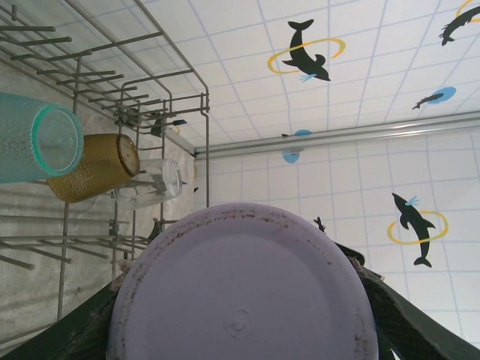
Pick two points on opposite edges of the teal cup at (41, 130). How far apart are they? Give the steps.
Physical size ≈ 5.8 cm
Edge pixels: (41, 100), (41, 179)
Size in pixels = 179 - 100 = 79 px
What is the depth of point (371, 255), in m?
0.728
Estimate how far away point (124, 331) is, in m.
0.073
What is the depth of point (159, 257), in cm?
8.0
